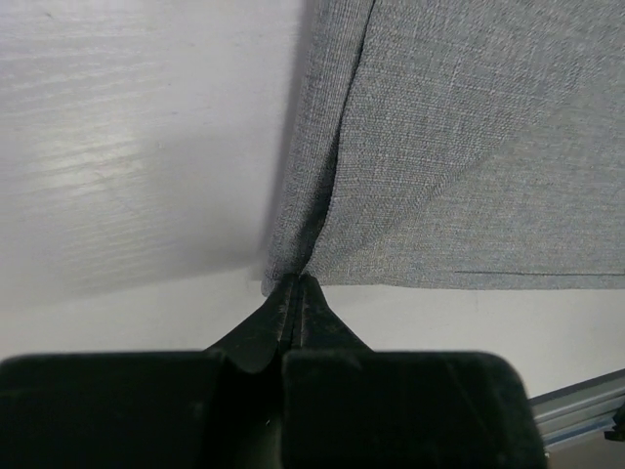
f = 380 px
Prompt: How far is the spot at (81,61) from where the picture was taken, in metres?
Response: 0.102

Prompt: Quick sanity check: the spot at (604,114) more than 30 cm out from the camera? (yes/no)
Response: No.

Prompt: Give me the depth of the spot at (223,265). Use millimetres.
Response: 153

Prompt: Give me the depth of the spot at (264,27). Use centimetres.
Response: 10.9

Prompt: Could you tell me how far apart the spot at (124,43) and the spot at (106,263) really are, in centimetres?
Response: 7.6

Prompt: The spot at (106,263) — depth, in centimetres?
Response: 13.9

